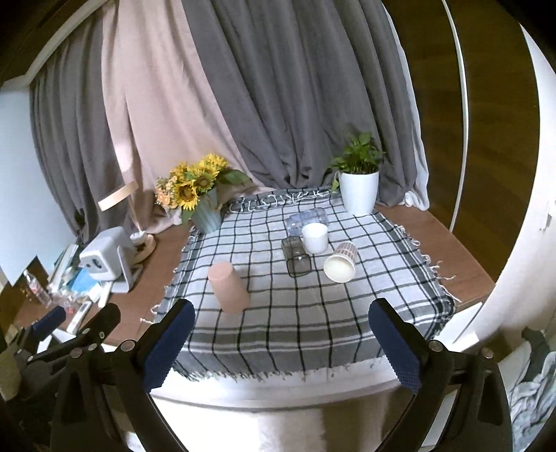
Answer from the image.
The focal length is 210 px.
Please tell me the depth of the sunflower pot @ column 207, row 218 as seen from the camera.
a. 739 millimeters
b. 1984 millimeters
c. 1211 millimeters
a.
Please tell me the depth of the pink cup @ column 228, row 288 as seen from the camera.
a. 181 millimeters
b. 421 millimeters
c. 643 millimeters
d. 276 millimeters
b.
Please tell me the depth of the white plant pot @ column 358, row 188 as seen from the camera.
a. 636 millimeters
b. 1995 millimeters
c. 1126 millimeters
a.
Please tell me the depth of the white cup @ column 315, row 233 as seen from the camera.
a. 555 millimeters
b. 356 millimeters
a.
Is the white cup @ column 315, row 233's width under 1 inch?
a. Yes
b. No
b.
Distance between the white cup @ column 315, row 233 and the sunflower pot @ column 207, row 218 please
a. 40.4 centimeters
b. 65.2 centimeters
a.
